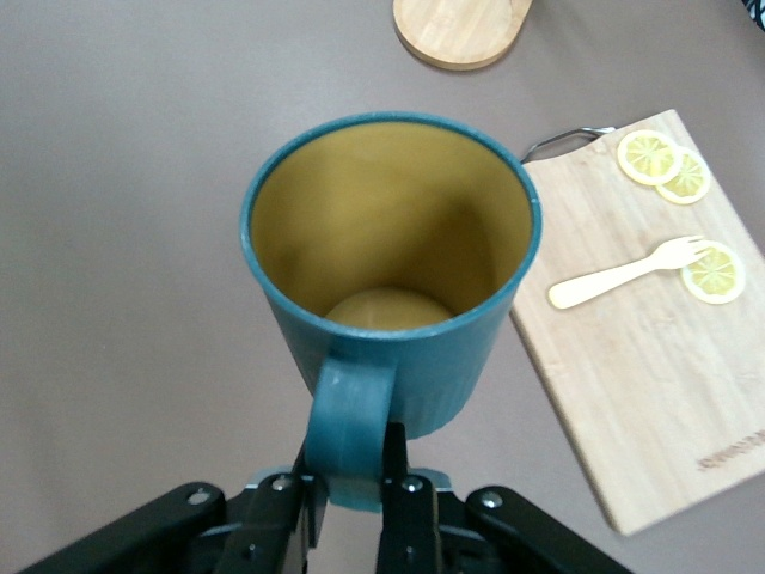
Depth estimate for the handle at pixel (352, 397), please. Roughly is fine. 4 in.
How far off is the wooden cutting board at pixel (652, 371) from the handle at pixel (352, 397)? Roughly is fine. 15 in.
